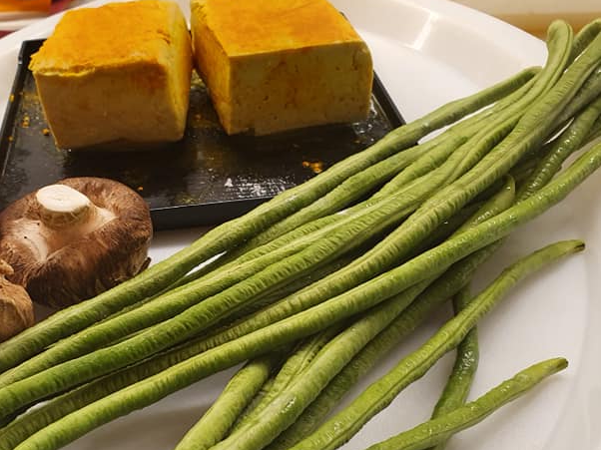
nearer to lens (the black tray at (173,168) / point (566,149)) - Point (566,149)
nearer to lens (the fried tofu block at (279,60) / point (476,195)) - Point (476,195)
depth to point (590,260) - 32.2 cm
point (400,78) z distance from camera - 43.5 cm
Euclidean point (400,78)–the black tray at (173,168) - 12.8 cm
